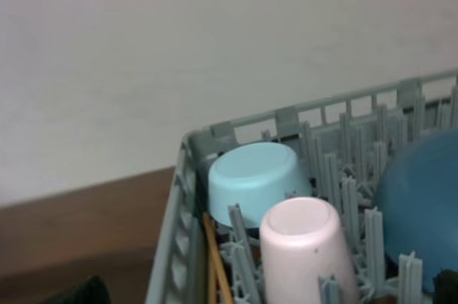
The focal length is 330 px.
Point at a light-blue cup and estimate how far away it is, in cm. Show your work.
Pixel: (257, 173)
Edge pixels: (209, 206), (297, 162)
Apparent size = √((297 − 209)² + (206 − 162)²) = 98 px
True size ≈ 10.4 cm
Distance from the camera = focal length × true size ÷ apparent size = 330 × 10.4 ÷ 98 = 35.0 cm
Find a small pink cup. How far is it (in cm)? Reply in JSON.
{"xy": [304, 247], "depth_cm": 21.1}
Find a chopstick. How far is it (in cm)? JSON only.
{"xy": [213, 251], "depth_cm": 33.9}
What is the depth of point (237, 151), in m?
0.381
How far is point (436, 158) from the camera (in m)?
0.268
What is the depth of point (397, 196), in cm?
26.2
